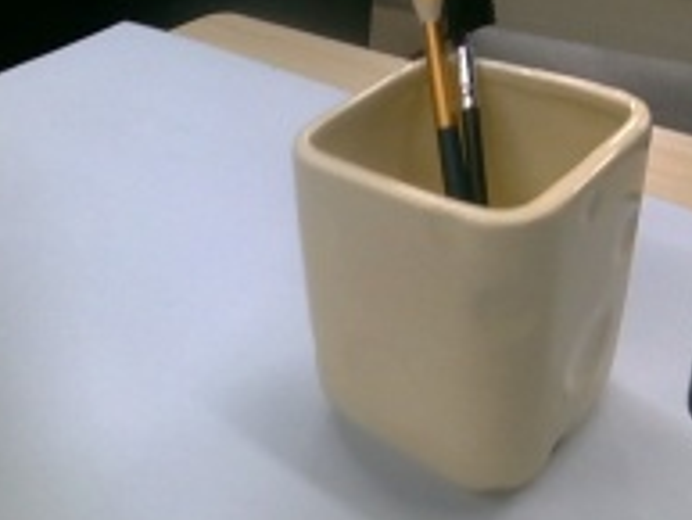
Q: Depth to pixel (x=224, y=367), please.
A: That's 0.31 m.
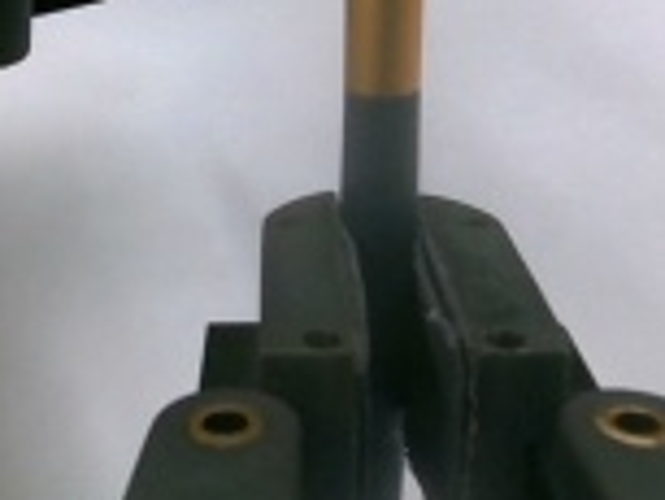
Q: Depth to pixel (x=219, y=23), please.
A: That's 0.46 m.
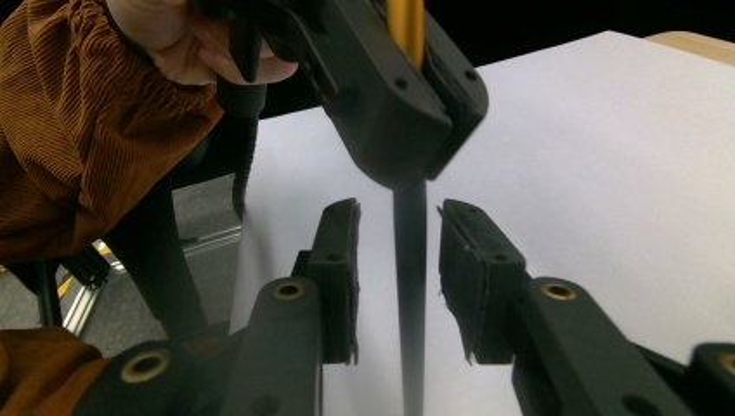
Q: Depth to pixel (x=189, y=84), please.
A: That's 0.20 m.
